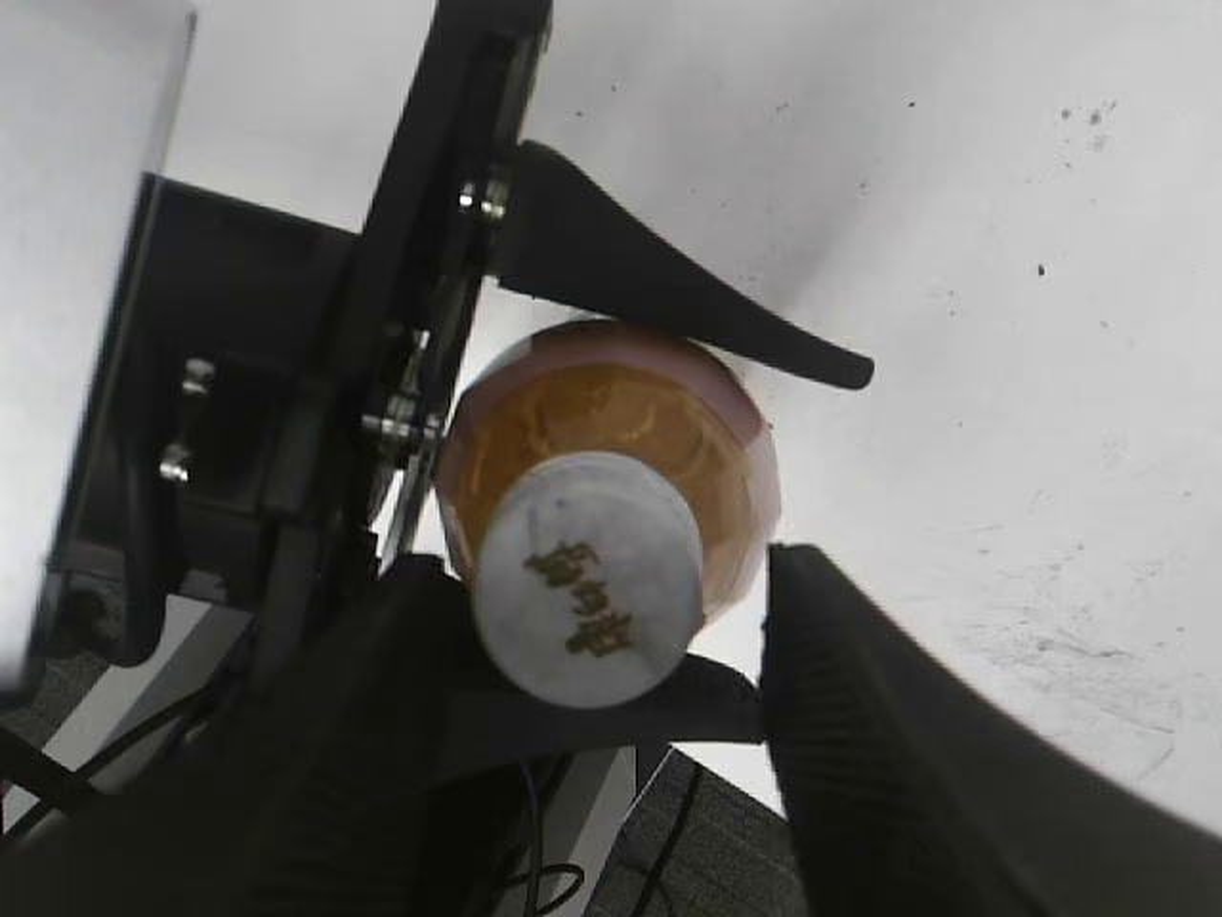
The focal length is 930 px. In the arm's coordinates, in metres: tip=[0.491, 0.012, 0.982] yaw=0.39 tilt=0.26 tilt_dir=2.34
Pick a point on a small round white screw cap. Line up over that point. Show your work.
Small round white screw cap: pixel (587, 579)
Spot straight below the gripper: (606, 620)
Offset right in the picture ≈ -0.002 m
Offset up in the picture ≈ 0.008 m
Picture right, in the arm's axes = (cos(yaw), sin(yaw)) = (cos(0.39), sin(0.39)) = (0.925, 0.380)
Picture up, in the arm's axes = (-sin(yaw), cos(yaw)) = (-0.380, 0.925)
Move = offset right × picture right + offset up × picture up = -0.002 × (0.925, 0.380) + 0.008 × (-0.380, 0.925) = (-0.005, 0.007) m
Target = tip + move = (0.491, 0.012) + (-0.005, 0.007) = (0.486, 0.019) m
Length of the move = √((-0.005)² + 0.007²) = 0.009 m
Lined up before moving (within 0.02 m)? 0.009 < 0.02, so yes
